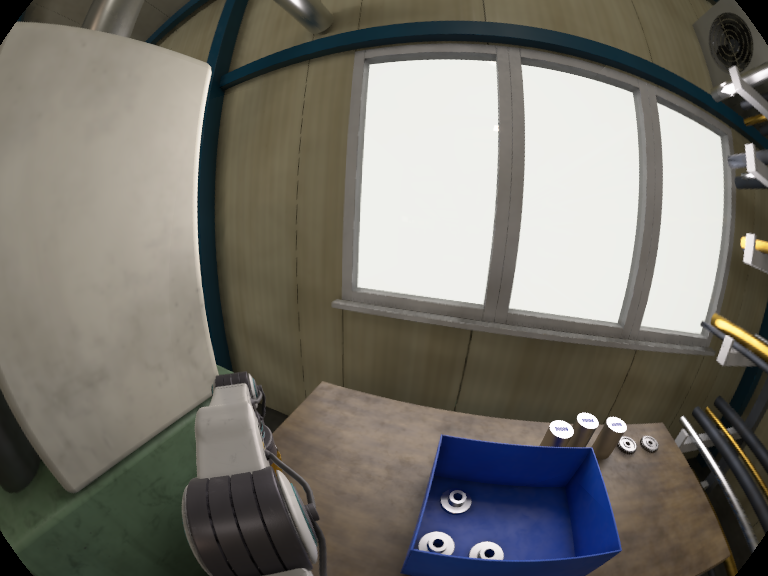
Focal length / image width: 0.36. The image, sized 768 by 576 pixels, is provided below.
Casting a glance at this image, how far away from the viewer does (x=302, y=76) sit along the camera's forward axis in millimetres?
1218

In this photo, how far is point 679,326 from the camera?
9.761ft

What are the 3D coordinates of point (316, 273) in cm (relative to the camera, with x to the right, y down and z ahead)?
(-37.6, -8.1, 149.2)

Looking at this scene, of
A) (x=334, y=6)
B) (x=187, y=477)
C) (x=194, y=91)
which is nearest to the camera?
(x=194, y=91)

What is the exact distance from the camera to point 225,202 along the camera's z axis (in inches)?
62.69

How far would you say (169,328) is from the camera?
0.51 metres

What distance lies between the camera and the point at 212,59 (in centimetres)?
120.3

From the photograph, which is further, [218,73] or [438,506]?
[218,73]

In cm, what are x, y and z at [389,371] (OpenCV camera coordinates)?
(3.1, 47.4, 150.4)

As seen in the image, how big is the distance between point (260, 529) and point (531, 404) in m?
1.57

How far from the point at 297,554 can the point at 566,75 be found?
5385 mm

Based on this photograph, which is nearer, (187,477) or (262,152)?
(187,477)

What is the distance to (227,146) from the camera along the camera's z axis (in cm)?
148.6

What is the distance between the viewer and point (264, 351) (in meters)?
1.79

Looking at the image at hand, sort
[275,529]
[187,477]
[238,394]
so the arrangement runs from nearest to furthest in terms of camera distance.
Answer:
[275,529] < [238,394] < [187,477]

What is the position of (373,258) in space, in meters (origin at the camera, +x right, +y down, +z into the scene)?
(-0.176, -0.495, 4.575)

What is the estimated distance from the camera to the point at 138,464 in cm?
37.4

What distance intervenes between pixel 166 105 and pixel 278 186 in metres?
1.08

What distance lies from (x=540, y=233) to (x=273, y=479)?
4.38m

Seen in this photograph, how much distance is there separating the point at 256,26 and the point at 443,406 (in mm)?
2914

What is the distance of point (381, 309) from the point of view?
1.36 meters

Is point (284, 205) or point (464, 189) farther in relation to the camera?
point (464, 189)

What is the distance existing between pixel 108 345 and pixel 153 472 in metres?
0.37
